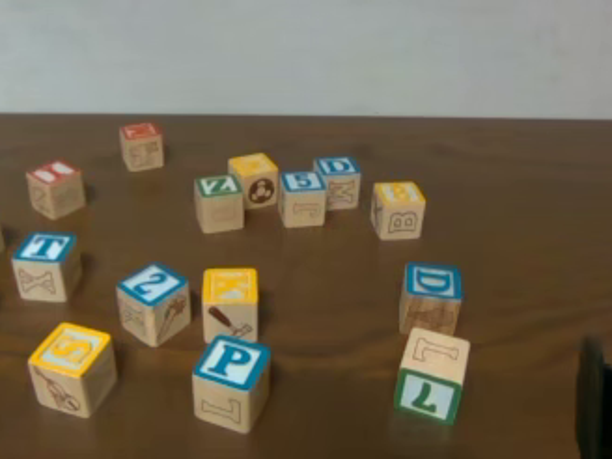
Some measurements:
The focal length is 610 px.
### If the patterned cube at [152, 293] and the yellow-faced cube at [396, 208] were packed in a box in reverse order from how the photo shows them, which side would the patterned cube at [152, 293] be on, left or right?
right

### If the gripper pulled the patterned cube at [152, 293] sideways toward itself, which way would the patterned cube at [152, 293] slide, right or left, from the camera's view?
right

